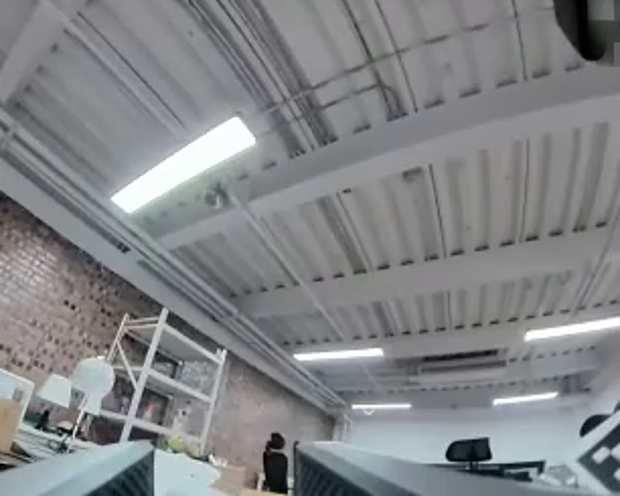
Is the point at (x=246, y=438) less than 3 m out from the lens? no
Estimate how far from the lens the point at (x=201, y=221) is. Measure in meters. The point at (x=201, y=221) sits about 2.477 m away.
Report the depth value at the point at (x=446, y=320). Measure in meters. 4.233 m, roughly.
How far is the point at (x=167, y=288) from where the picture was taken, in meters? The depth is 3.215 m.
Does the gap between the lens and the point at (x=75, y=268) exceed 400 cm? no
